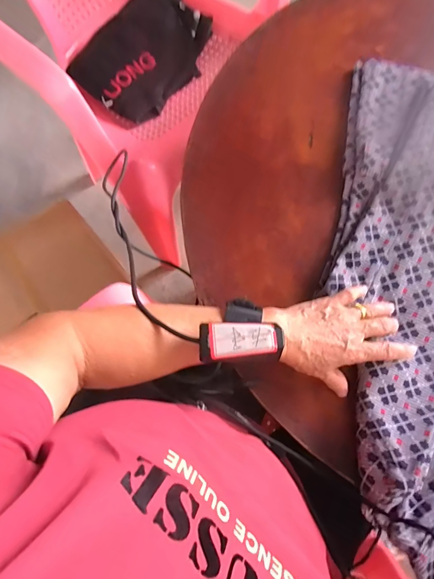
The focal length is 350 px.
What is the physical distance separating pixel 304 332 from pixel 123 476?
0.227 m

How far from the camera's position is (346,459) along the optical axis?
377mm

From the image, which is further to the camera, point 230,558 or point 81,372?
point 81,372

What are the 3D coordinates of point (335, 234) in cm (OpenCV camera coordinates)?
(15.1, -7.0, 45.1)

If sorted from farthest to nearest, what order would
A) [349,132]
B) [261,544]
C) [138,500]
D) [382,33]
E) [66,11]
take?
[66,11]
[382,33]
[349,132]
[261,544]
[138,500]

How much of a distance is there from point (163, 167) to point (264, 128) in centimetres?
23.6

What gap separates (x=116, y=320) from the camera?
0.989 feet

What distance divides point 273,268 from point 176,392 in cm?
19.9

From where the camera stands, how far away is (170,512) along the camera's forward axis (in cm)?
18.4

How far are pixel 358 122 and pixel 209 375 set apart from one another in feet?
1.264

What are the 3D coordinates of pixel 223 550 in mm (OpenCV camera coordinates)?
(3, 147, 191)

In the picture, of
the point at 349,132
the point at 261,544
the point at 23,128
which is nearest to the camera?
the point at 261,544

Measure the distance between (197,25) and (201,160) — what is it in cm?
42.0

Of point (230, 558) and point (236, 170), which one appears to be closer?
point (230, 558)

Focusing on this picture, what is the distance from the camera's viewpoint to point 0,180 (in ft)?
3.413

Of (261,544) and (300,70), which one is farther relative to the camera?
(300,70)

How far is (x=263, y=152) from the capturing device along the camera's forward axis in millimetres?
483

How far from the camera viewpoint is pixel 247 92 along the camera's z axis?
500 millimetres

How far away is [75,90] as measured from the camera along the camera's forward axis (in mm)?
503

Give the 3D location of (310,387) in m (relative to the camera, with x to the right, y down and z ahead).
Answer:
(0.108, 0.115, 0.403)

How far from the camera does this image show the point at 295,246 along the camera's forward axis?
0.453 m

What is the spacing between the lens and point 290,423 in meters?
0.397

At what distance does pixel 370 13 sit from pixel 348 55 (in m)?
0.084
